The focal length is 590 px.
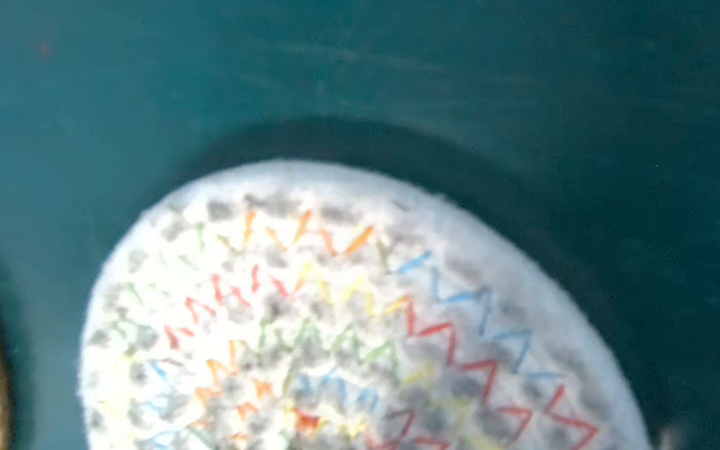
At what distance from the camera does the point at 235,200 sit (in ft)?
0.31

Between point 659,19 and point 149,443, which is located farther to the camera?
point 149,443

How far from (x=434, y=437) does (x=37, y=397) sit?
0.09m

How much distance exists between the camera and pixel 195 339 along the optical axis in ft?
0.35

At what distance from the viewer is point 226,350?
0.342 feet

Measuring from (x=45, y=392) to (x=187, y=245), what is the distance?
2.40 inches

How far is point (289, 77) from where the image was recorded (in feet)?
0.31

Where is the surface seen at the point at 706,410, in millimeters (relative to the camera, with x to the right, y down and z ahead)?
(52, 26, 80)

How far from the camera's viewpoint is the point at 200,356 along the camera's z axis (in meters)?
0.11

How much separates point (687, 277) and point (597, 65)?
0.101ft

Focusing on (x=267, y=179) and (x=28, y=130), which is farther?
(x=28, y=130)

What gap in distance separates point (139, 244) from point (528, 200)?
6.3cm

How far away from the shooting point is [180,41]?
0.10m

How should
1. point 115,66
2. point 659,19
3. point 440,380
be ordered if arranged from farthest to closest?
point 115,66 → point 440,380 → point 659,19

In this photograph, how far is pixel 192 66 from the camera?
0.10 meters

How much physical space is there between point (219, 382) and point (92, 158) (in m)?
0.04

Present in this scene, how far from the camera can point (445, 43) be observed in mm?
81

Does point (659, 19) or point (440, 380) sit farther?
point (440, 380)

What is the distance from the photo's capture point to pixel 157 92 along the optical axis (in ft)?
0.34

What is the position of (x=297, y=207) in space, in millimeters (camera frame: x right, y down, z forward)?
(-8, -3, 90)

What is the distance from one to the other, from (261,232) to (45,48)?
49mm

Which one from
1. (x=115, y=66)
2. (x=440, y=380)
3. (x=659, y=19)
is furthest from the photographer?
(x=115, y=66)

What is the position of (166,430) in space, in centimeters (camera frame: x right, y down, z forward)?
(-3.1, 3.2, 11.6)
